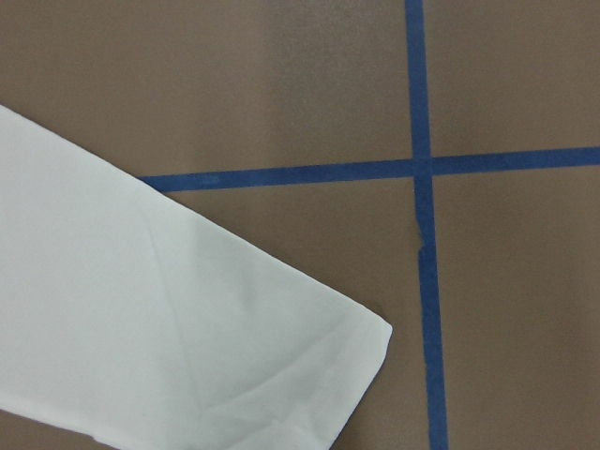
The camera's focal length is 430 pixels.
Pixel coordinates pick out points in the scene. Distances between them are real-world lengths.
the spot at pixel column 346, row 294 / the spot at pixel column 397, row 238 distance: 4.3 cm
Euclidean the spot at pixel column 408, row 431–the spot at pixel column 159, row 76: 24.9 cm
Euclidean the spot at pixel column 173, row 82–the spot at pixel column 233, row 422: 20.0 cm
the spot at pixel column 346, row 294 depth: 24.6 cm
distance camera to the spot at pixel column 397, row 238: 24.4 cm
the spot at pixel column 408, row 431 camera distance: 24.0 cm
